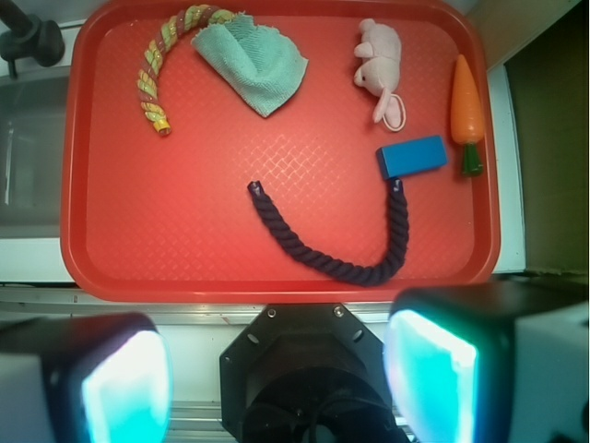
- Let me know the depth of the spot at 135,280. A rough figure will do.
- 282 millimetres
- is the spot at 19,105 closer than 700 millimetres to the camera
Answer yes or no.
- Yes
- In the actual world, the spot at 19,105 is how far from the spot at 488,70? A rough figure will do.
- 488 millimetres
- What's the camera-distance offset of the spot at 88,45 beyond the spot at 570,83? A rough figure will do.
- 60 millimetres
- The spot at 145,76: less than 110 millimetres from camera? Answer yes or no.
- No
